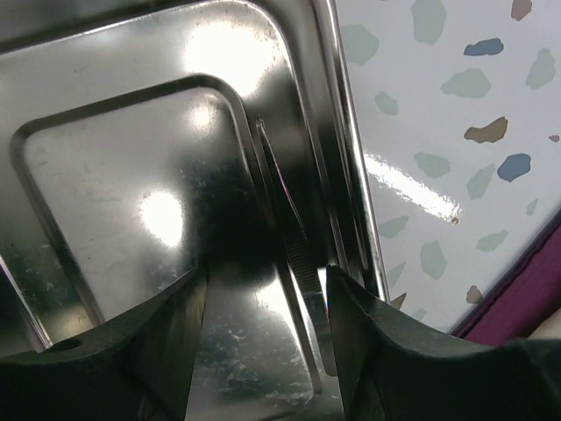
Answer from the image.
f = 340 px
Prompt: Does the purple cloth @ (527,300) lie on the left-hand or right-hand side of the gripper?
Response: Right, as far as I can tell.

